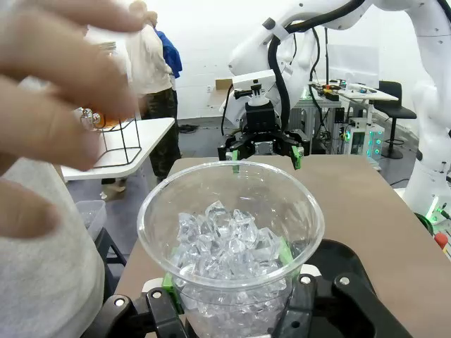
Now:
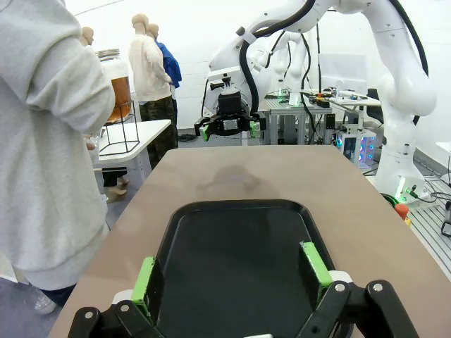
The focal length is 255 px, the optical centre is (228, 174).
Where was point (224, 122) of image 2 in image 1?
[256, 144]
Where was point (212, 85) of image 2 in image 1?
[237, 93]
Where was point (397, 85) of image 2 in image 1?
[441, 97]
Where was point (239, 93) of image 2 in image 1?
[271, 104]
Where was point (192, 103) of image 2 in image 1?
[192, 93]
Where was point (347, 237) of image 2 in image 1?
[398, 287]
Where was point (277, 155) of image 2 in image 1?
[304, 169]
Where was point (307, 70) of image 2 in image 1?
[316, 61]
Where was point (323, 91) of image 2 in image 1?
[330, 82]
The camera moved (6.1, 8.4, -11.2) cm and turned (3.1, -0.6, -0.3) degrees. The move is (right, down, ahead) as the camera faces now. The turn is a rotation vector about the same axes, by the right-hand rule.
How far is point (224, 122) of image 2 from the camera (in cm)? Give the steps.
In image 1: (256, 144)
Lens distortion: small
Without the rotation = (256, 144) rotated by (-3.1, 0.6, 0.3) degrees = (259, 158)
Disparity in y = 158 - 122 = 36 px
Pixels from centre = 158 - 174 = -16 px
Depth = (focal length * move down - pixels from centre * move ahead) / disparity = (255 * 8.4 - (-16) * (-11.2)) / 36 = (2142 - 179.2) / 36 = 1962.8 / 36 = 54.5 cm
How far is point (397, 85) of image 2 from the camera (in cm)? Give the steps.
In image 1: (441, 97)
Lens distortion: too large to triangulate
Depth ≈ 55.1 cm
